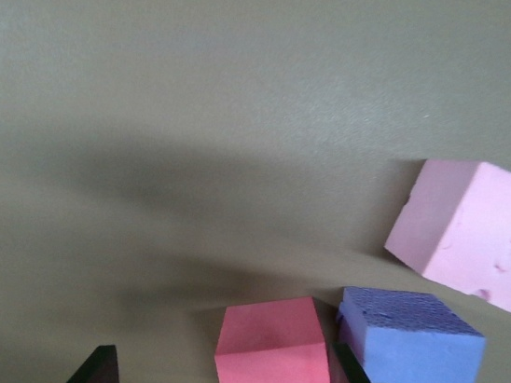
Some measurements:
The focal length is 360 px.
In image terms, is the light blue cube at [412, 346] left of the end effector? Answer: no
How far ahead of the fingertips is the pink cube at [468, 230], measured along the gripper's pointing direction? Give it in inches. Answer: 0.5 inches forward.
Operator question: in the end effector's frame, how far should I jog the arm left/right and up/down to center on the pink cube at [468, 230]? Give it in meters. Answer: Shift 0.116 meters right and 0.052 meters up.
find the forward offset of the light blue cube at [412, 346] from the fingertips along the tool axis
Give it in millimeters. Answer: It's 19 millimeters.
